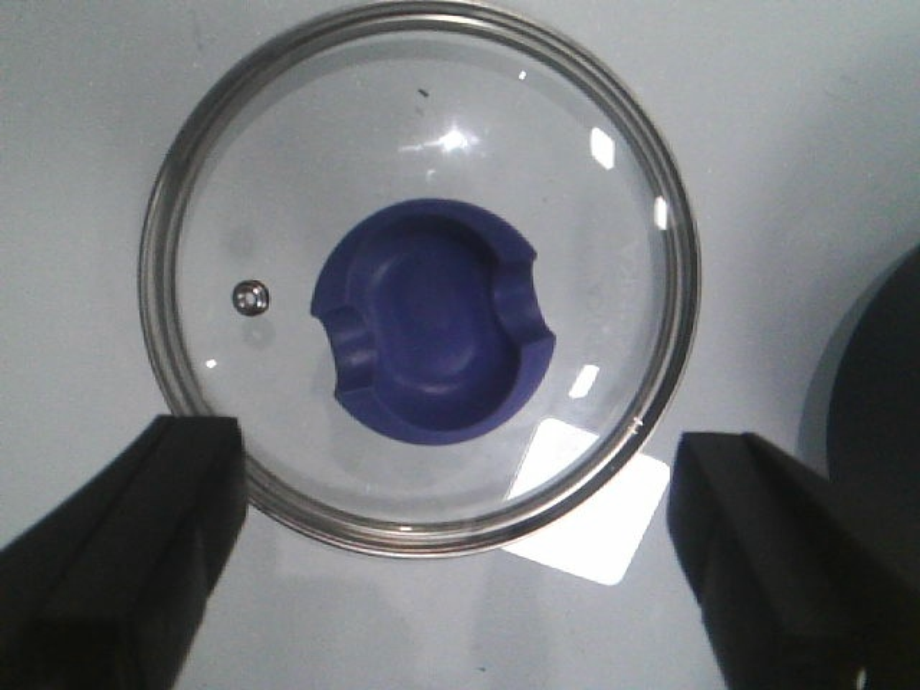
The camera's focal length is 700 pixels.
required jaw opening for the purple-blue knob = 0.053 metres.
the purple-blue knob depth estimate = 0.181 metres.
